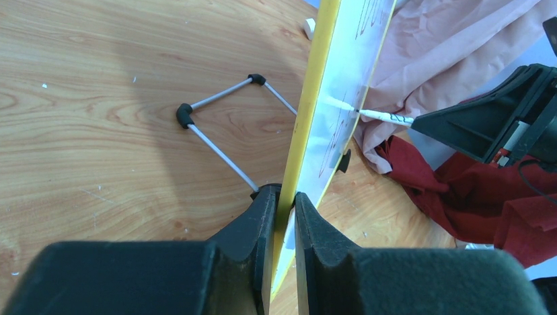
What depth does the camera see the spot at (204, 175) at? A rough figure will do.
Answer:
25 centimetres
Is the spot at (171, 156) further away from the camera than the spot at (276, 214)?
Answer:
yes
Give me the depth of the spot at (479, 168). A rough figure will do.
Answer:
53 centimetres
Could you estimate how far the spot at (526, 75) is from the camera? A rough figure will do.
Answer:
25 centimetres
